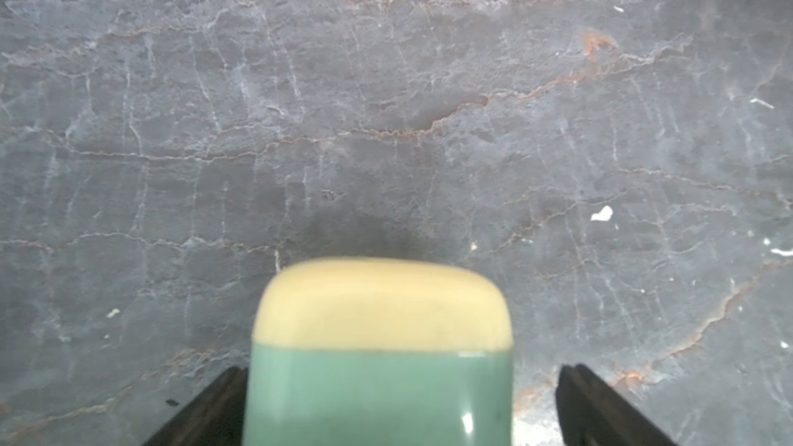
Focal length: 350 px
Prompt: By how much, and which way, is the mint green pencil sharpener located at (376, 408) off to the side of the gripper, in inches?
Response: 0.2 to the left

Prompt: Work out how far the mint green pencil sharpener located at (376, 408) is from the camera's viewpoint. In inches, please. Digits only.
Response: 2.5

